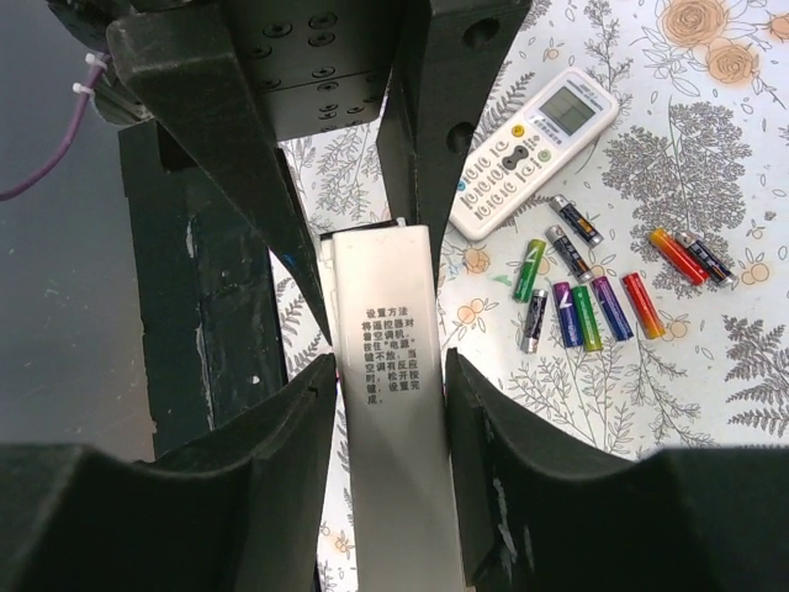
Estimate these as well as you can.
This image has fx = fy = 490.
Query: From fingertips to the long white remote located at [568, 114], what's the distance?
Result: 24.9 cm
